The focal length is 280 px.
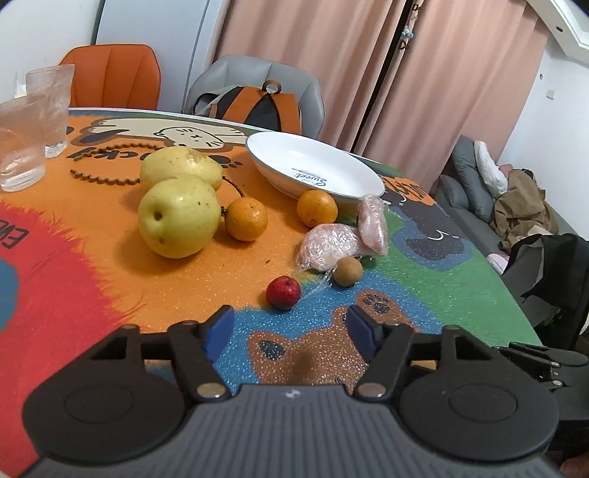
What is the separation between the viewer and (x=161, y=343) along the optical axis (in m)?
0.085

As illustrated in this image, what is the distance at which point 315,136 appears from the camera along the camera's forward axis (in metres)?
0.867

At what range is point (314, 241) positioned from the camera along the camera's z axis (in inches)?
9.70

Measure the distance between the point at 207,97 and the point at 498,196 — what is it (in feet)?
6.956

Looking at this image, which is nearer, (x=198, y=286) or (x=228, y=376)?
(x=228, y=376)

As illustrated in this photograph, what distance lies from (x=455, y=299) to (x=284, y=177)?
0.250 m

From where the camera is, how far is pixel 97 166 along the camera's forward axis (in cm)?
27.4

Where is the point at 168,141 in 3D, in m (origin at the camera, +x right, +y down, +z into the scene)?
(-0.197, -0.166, 0.383)

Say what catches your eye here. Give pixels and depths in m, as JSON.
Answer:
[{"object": "white plate", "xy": [313, 165], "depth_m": 0.436}, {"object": "orange", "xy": [246, 218], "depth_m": 0.230}, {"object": "counter", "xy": [423, 286], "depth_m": 0.282}, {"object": "small brown fruit", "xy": [348, 270], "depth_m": 0.233}, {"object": "small red fruit", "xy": [283, 292], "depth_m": 0.193}]

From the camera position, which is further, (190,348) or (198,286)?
(198,286)

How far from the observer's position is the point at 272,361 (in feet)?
0.541

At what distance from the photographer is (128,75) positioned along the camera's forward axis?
767 millimetres

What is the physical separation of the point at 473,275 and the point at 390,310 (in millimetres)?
216

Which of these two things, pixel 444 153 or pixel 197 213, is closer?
pixel 197 213

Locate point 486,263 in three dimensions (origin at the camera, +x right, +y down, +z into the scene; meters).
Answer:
(0.351, 0.032, 0.404)

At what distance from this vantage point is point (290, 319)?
0.197 meters

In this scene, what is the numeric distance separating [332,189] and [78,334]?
35.5cm

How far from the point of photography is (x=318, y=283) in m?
0.238
